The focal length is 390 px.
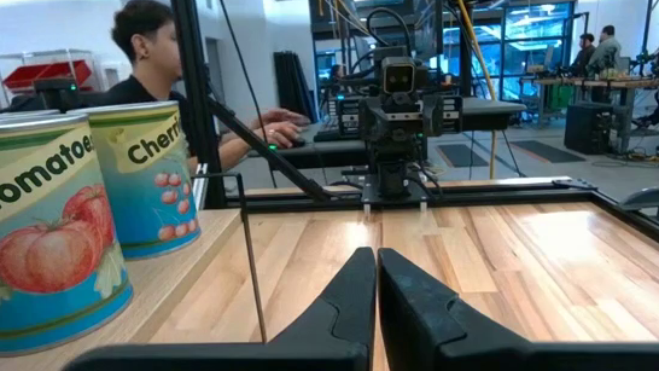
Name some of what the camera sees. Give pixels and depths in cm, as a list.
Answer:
- cherry can (146, 173): 25.6 cm
- tomato can (38, 227): 17.1 cm

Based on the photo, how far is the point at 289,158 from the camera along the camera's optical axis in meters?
1.118

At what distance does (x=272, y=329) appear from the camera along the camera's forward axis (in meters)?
0.422

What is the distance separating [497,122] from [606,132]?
14.757ft

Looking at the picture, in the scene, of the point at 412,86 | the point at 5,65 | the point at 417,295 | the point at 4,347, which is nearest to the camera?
the point at 417,295

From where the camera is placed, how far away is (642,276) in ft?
1.501

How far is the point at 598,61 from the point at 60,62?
6.669m

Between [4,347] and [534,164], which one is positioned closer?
[4,347]

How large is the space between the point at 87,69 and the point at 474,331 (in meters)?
6.082

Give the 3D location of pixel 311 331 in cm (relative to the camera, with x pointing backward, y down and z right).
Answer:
(-6.0, 2.3, -0.3)

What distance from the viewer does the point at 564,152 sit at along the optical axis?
4.700 metres

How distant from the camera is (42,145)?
0.551ft

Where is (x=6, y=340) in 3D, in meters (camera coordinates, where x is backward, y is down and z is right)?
(-0.177, 0.069, -0.144)

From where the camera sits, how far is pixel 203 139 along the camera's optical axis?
76.7cm

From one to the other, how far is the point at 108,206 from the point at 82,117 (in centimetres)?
4.6

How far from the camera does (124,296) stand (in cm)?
21.2

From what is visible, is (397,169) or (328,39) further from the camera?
(328,39)

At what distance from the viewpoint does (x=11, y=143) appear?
0.160 meters
